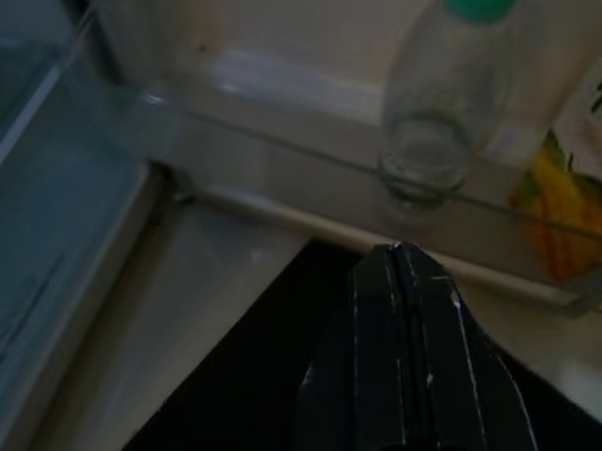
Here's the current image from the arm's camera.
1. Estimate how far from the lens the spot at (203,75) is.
Maybe 46.8cm.
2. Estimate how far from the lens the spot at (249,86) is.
Maybe 46.2cm.
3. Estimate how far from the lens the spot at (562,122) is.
Maybe 32.1cm.
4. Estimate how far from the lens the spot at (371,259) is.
Maybe 9.6cm.
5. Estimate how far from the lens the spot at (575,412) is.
Maybe 64.4cm.
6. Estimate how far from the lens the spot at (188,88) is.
Maybe 46.5cm.
